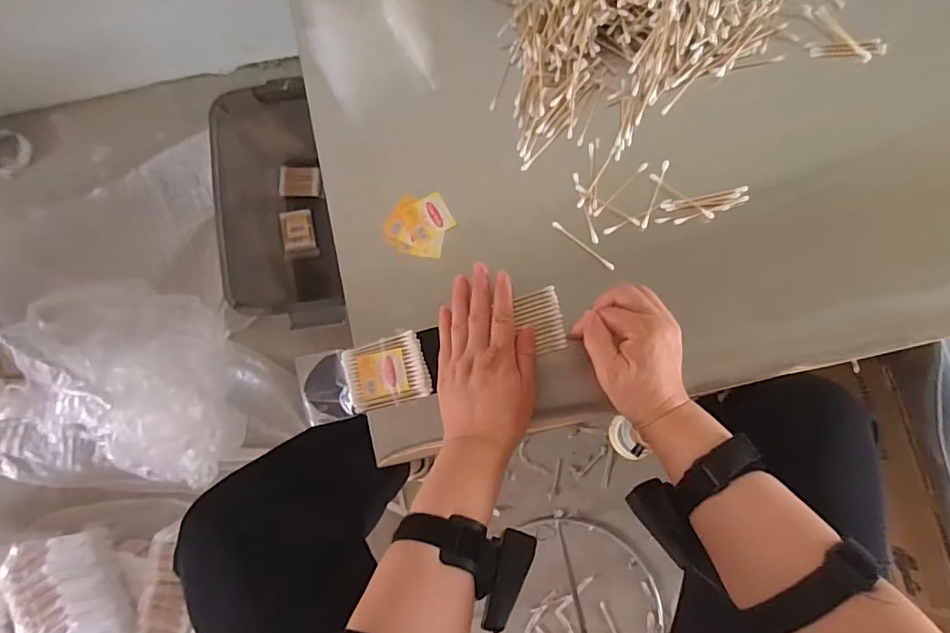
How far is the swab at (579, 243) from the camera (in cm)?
48.2
